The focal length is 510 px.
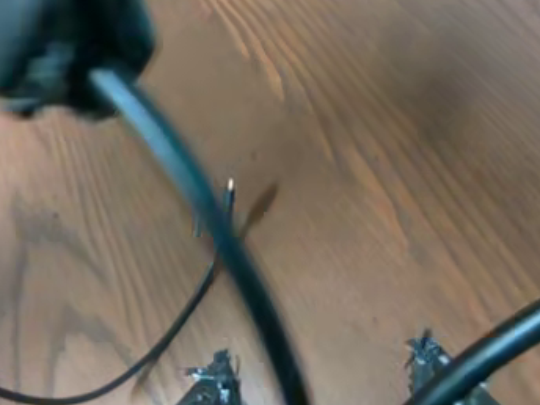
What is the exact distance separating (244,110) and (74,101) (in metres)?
0.357

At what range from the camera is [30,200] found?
1.349 feet

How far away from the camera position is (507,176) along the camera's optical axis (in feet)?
1.123

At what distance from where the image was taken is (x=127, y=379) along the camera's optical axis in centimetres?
32.3

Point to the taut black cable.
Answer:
(223, 256)

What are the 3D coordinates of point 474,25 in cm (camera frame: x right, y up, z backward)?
(17.3, 14.9, -41.9)

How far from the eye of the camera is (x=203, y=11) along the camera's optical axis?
0.490 meters

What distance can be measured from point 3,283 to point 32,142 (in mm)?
128

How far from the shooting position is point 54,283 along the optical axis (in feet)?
1.209

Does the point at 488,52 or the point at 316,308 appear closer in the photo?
the point at 316,308

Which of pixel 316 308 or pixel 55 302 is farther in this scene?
pixel 55 302

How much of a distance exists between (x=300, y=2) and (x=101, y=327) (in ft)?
1.076

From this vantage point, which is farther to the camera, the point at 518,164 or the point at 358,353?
the point at 518,164

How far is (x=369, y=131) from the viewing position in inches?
15.12

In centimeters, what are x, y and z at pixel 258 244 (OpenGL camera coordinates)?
(-0.7, -2.9, -35.3)

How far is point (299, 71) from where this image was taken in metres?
0.429

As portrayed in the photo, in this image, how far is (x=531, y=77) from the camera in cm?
38.2

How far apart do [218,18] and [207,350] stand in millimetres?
308
